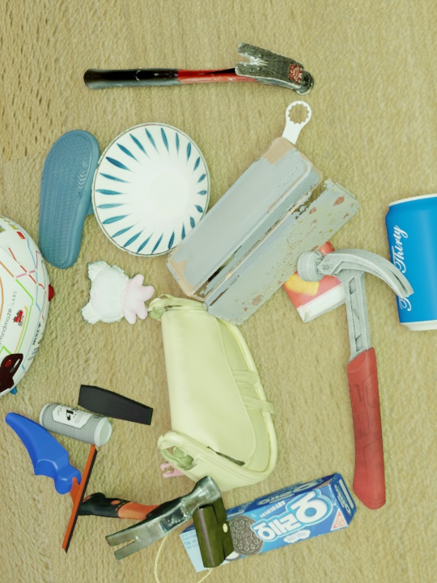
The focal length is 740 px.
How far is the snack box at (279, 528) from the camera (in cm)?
95.6
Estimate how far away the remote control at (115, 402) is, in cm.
109.3
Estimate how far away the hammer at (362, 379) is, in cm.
86.7
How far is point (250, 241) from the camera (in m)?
0.854
